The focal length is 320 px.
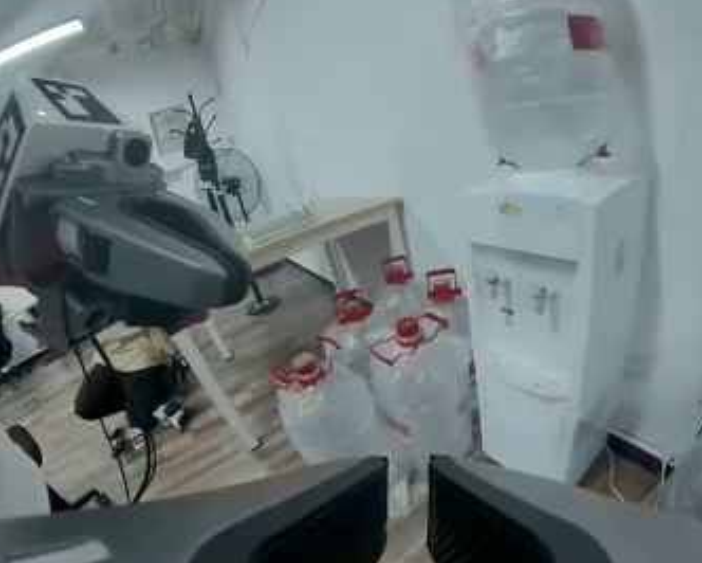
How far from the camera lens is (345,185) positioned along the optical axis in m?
1.614

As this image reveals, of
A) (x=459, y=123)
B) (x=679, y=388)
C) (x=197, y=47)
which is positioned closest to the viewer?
(x=679, y=388)

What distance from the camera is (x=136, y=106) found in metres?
3.293

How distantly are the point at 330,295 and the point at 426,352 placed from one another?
163.2cm

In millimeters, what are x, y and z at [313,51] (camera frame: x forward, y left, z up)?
(1432, 210, 1127)

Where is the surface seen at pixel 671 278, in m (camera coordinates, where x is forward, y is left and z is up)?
(0.448, -0.626, 0.022)

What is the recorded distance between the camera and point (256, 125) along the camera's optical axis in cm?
262.8

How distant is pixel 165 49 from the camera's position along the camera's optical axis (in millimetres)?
3267

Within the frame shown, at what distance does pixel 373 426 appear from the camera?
2.557 ft

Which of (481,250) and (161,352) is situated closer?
(481,250)

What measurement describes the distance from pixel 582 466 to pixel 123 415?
2243 mm

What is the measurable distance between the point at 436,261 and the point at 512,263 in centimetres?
64.4

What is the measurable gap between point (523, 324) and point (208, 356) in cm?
200.4

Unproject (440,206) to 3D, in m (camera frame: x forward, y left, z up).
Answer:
(1.052, -0.300, 0.260)

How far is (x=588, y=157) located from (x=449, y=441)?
779mm

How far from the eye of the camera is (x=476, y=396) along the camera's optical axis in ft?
2.679

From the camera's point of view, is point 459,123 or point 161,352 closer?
point 459,123

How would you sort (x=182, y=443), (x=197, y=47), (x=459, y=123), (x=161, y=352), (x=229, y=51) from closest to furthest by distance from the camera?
(x=459, y=123), (x=182, y=443), (x=161, y=352), (x=229, y=51), (x=197, y=47)

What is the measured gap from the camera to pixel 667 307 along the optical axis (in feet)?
1.535

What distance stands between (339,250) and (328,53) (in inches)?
43.11

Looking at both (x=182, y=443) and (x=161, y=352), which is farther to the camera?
(x=161, y=352)

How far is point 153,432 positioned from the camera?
1463 mm

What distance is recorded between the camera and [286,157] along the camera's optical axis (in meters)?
2.267
